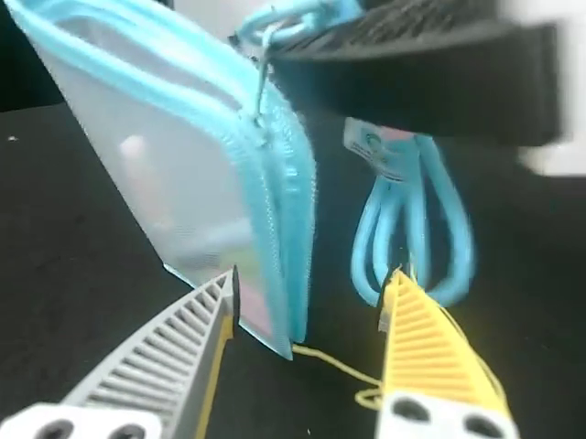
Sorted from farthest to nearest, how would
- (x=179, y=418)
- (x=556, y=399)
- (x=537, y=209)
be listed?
(x=537, y=209) > (x=556, y=399) > (x=179, y=418)

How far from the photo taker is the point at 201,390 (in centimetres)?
9.4

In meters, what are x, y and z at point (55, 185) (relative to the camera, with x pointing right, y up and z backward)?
(-0.218, 0.028, -0.401)

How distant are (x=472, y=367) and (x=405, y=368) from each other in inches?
0.63

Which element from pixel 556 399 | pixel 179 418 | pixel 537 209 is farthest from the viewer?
pixel 537 209

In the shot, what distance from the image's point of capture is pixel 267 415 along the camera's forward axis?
0.856ft

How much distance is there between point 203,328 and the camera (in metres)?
0.10

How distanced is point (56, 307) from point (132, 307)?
54 millimetres

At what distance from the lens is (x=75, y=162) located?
1.403 ft

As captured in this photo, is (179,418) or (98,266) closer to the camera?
(179,418)

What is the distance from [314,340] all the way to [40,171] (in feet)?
1.04

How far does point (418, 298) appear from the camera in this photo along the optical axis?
0.13 meters

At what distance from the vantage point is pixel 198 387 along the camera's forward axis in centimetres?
9.1

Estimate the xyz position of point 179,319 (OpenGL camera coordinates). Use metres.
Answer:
(-0.027, -0.028, -0.110)

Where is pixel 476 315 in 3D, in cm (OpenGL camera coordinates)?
(15.0, -7.8, -32.5)

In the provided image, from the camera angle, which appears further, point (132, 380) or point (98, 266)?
point (98, 266)

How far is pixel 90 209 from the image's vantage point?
14.99 inches

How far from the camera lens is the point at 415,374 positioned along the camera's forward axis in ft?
0.34

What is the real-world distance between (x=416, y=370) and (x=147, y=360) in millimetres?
64

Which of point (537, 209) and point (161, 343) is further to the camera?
point (537, 209)

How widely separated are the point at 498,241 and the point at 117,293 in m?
0.33

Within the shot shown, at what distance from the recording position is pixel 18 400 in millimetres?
258

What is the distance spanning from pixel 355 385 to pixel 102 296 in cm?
19.5
